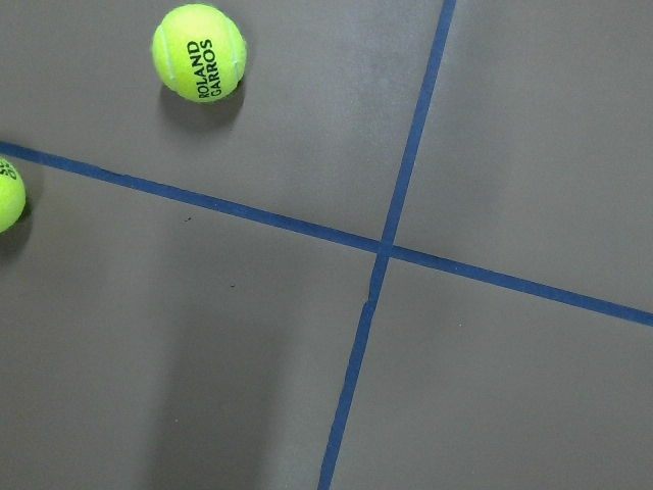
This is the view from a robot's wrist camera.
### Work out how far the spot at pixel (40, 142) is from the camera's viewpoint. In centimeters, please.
38.5 cm.

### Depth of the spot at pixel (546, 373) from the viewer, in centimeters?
36.8 cm.

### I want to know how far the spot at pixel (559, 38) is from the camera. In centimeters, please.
38.9 cm.

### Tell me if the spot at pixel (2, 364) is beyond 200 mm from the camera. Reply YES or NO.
YES.

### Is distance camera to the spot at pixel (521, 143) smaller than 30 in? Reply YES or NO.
YES.

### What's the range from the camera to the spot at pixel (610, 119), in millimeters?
384 mm.

